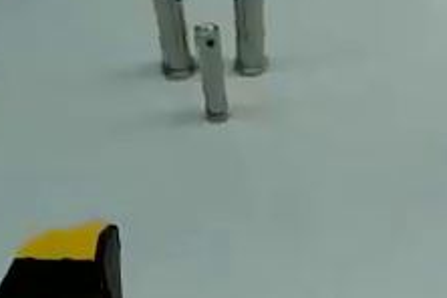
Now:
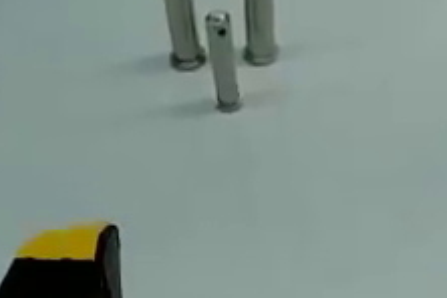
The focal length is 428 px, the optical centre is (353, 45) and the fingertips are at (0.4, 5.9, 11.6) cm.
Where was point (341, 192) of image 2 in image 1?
[329, 199]
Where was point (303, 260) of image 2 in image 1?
[291, 263]
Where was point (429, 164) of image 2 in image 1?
[419, 173]
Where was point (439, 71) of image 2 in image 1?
[431, 83]
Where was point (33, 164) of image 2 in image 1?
[29, 165]
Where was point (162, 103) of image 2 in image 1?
[154, 111]
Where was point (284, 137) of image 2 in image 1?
[274, 146]
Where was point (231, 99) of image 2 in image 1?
[220, 110]
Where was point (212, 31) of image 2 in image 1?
[201, 41]
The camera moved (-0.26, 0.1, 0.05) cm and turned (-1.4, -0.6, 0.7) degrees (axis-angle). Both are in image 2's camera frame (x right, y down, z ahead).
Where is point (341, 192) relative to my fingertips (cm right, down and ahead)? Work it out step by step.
Match in image 1: (329, 199)
Lens distortion: small
Without the rotation = (329, 199) rotated by (1.4, 0.6, -0.7) degrees = (335, 187)
Disparity in x = 335 - 341 = -6 px, too small to triangulate
Depth ~ 21.4 cm
Right of the camera ~ -0.6 cm
Down from the camera ~ 7.6 cm
From the fingertips = (right, down, depth) - fingertips = (-0.6, 7.6, 21.4) - (0.4, 5.9, 11.6) = (-1.0, 1.7, 9.8) cm
Is that point where the fingertips would close? no
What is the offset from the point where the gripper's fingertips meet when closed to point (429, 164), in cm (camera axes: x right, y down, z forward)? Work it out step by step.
Match in image 1: (419, 173)
Lens distortion: small
Without the rotation = (419, 173) rotated by (1.4, 0.6, -0.7) degrees = (425, 161)
Disparity in x = 425 - 429 = -4 px, too small to triangulate
Depth ~ 23.3 cm
Right of the camera ~ 4.3 cm
Down from the camera ~ 6.7 cm
From the fingertips = (right, down, depth) - fingertips = (4.3, 6.7, 23.3) - (0.4, 5.9, 11.6) = (3.9, 0.8, 11.7) cm
Is that point where the fingertips would close? no
